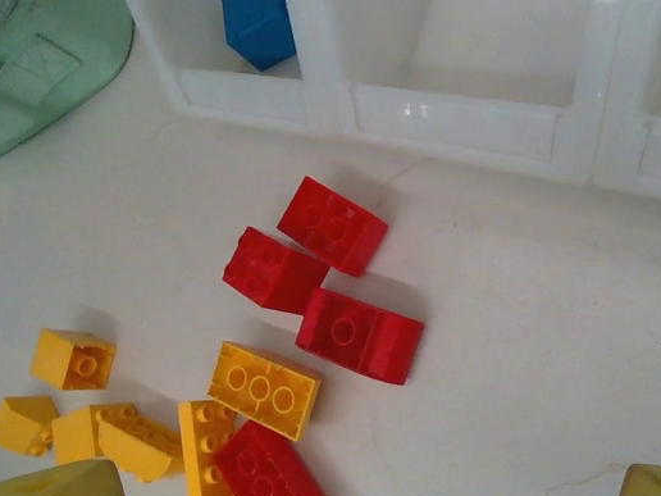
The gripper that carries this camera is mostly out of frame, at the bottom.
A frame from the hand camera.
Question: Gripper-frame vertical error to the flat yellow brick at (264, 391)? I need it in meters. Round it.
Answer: Go 0.08 meters down.

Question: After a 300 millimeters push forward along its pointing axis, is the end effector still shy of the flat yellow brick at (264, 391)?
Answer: no

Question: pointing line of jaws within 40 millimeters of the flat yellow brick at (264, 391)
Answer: no

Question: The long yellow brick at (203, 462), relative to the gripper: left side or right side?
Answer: Left for the long yellow brick at (203, 462).

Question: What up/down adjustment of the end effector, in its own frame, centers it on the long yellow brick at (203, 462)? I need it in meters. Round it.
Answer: You'd move 0.12 meters down.

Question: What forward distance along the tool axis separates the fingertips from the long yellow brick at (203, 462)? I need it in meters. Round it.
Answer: Approximately 0.13 meters.

